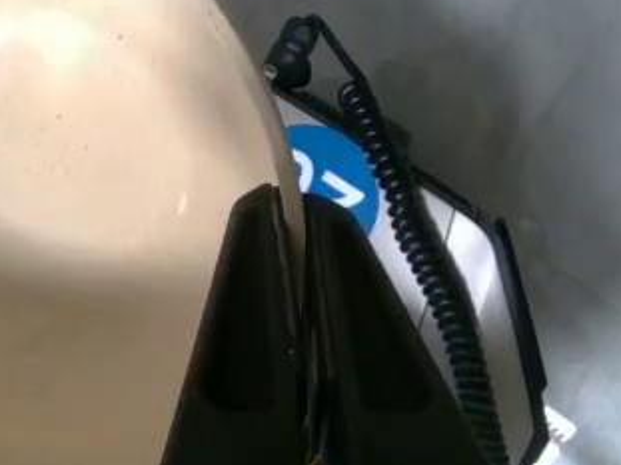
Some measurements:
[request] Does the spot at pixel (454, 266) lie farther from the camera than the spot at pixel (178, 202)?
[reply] Yes.
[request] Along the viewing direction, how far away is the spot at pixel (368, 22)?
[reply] 62.9 centimetres.
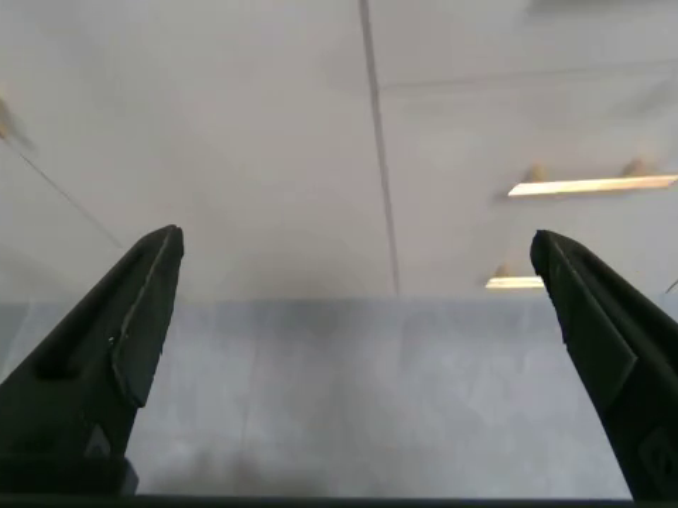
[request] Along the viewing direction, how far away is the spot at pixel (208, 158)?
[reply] 43.0 centimetres.
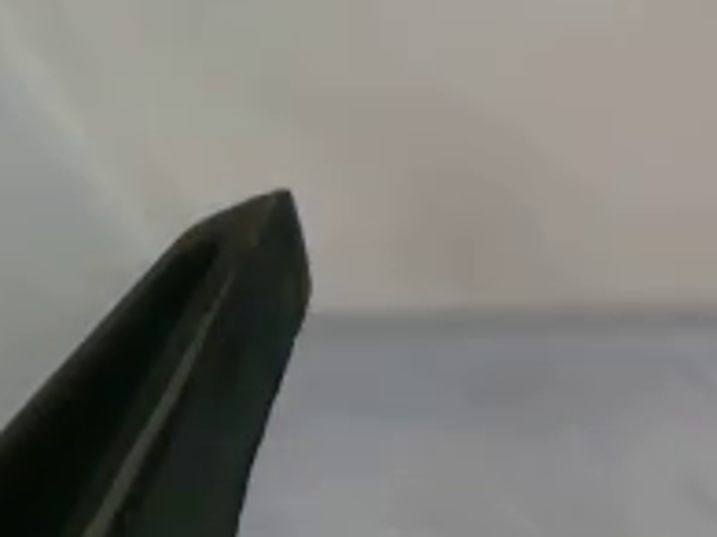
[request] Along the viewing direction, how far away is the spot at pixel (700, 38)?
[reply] 47.9 centimetres.
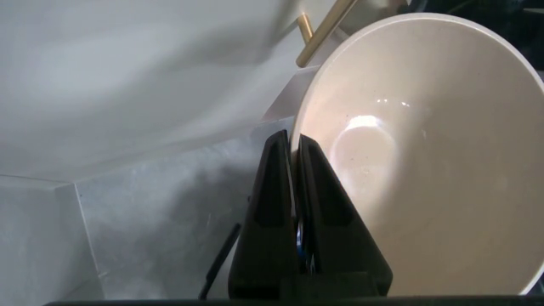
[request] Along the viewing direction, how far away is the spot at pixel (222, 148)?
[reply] 76.3 centimetres.
